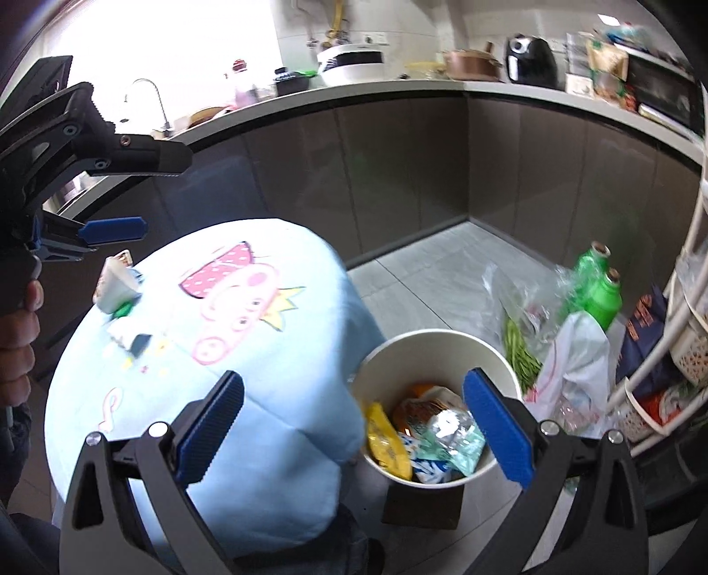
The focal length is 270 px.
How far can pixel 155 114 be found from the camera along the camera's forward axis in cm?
85.0

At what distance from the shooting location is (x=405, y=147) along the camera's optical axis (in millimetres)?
1018

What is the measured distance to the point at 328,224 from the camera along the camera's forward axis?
3.531ft

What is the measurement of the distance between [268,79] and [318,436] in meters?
1.359

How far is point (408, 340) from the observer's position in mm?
337

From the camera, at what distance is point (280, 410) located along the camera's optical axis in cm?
18.3

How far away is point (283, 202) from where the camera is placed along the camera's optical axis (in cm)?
93.7

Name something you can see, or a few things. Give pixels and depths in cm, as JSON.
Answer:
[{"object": "white plastic bag", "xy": [571, 376], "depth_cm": 53.7}, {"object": "cluttered counter", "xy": [398, 89], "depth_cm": 84.5}, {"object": "yellow wrapper", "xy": [387, 442], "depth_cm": 30.6}, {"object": "light blue cartoon tablecloth", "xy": [230, 354], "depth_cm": 23.2}, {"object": "silver-green packet", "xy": [452, 436], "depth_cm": 29.8}, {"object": "white round bin", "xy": [438, 350], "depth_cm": 34.9}]

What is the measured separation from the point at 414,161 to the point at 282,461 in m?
1.202

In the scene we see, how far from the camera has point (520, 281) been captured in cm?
102.1

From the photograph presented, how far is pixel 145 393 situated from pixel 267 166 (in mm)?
837

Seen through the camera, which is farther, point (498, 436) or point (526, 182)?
point (526, 182)

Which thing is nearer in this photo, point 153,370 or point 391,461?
point 153,370

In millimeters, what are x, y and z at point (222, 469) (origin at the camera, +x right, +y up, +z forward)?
(-95, -126, 148)

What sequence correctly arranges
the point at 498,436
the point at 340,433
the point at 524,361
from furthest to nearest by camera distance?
the point at 524,361 → the point at 340,433 → the point at 498,436

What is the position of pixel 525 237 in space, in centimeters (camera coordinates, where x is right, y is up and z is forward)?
(82.2, 27.6, 110.7)

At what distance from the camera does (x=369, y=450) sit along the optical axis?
309 millimetres

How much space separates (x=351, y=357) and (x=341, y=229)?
931mm
